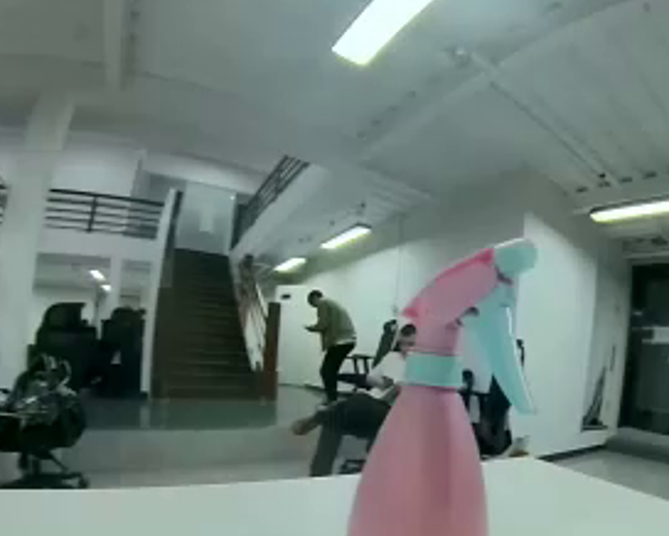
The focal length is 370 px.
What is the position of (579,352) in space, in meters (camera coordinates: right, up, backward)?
(2.421, -0.719, -3.132)

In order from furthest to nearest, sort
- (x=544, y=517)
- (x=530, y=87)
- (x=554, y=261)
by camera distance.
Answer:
1. (x=554, y=261)
2. (x=530, y=87)
3. (x=544, y=517)

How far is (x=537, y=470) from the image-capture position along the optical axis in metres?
0.435

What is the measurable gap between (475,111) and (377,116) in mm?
759

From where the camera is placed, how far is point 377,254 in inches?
182.99

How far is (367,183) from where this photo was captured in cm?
375.5

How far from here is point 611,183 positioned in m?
2.984

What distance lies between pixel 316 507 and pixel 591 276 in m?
4.066

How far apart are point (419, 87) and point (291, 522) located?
9.353 feet

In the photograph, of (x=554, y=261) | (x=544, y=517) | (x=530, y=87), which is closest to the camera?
(x=544, y=517)

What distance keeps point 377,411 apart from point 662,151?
3.009 meters

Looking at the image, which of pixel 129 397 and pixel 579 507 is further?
pixel 129 397

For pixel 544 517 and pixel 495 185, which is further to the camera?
pixel 495 185

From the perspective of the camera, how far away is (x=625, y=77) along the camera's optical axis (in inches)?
75.60

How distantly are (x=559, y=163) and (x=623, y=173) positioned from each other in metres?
0.595

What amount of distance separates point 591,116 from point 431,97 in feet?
3.745

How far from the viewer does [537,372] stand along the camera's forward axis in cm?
280.7

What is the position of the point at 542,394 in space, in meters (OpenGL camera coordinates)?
(1.815, -1.038, -2.788)

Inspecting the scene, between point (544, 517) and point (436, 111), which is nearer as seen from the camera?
point (544, 517)

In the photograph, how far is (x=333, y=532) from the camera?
12.15 inches

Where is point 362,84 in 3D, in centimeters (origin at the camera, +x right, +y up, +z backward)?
(15.1, 130.6, -273.8)

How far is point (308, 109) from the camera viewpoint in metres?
3.087

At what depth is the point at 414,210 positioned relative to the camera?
14.012 feet
